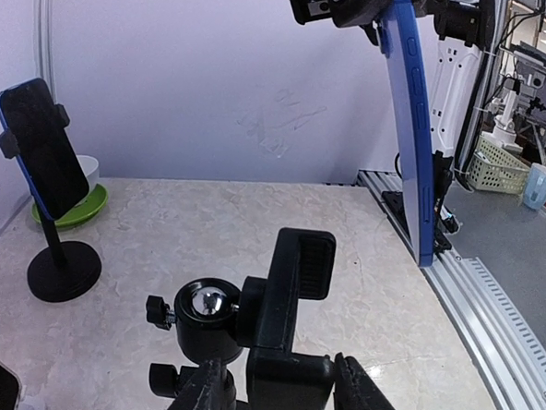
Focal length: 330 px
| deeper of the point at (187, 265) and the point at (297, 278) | point at (187, 265) |
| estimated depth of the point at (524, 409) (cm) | 24.4 |
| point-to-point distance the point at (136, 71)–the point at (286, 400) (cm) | 68.3 |
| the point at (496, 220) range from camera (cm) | 62.4 |
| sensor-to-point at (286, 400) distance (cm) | 8.0 |
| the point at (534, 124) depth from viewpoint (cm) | 302.1 |
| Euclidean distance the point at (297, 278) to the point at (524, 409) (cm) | 37.6 |
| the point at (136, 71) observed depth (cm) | 60.2 |
